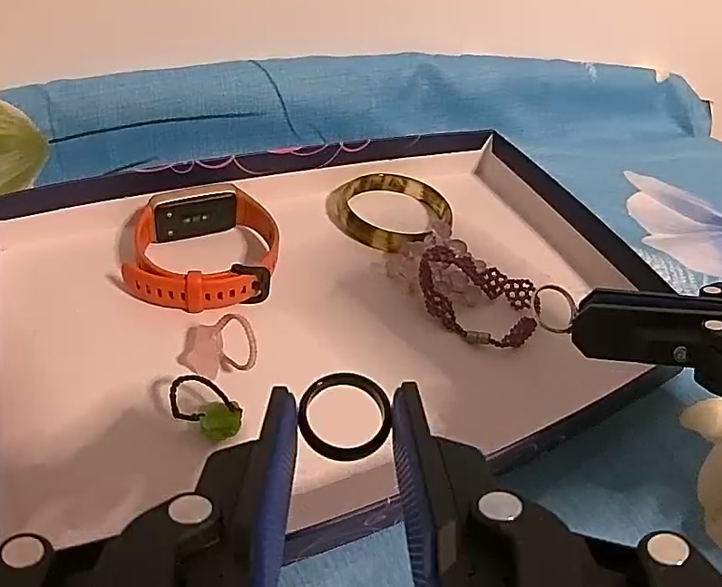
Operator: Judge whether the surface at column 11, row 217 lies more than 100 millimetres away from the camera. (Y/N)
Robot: Y.
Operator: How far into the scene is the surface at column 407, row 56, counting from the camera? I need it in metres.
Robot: About 0.377 metres.
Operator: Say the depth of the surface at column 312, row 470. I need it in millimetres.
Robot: About 186 millimetres.
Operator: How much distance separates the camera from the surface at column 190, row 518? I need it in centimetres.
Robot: About 7.7 centimetres.
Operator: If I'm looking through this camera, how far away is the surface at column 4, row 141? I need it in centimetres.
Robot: About 26.6 centimetres.
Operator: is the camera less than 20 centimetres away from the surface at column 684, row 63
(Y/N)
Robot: N.
